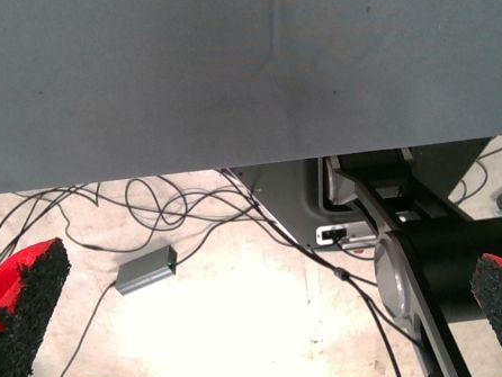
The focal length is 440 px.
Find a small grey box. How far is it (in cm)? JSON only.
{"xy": [142, 271], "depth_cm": 142.6}
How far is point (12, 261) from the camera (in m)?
0.082
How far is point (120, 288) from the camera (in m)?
1.437
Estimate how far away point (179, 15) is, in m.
0.212
